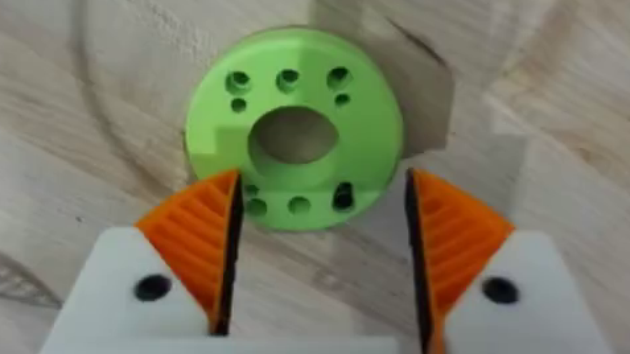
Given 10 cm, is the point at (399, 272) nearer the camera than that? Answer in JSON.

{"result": false}

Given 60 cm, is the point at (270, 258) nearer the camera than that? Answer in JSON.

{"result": true}

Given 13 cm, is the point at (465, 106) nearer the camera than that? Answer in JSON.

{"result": false}

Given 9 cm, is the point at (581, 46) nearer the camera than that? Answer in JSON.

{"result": false}

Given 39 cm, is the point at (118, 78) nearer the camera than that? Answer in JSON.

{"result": true}

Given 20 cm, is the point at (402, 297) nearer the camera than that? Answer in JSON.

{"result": false}

